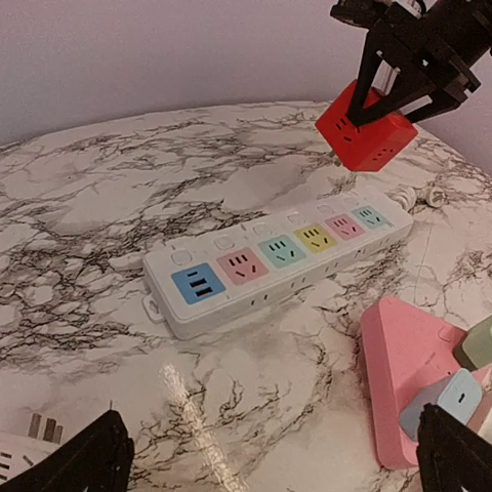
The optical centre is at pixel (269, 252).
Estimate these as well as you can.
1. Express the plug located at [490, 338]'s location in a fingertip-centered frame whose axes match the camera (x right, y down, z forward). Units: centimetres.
(16.4, 1.1, 12.5)
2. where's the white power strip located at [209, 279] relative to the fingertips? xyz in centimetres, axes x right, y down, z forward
(-4.9, -3.2, 18.1)
